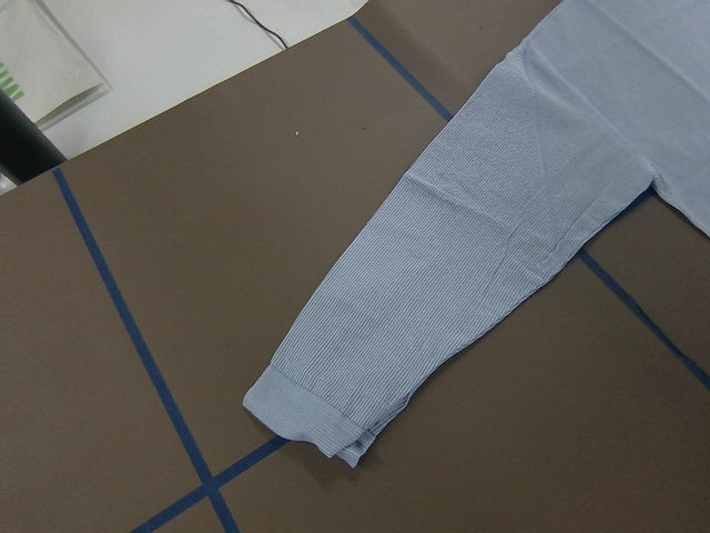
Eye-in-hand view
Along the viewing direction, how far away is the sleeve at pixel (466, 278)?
42.8 cm
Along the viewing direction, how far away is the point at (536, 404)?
40.1 cm
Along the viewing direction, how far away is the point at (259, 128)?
48.1 cm
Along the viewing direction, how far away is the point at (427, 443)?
39.5 cm
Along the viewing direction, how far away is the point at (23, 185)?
46.8 cm
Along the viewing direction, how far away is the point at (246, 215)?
45.5 cm
